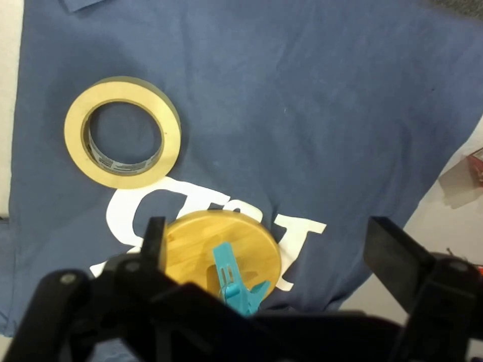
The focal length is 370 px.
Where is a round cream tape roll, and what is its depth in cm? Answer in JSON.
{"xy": [118, 175], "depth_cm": 38.1}
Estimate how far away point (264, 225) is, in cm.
43.1
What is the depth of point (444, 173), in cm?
40.1
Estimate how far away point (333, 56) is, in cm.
34.5
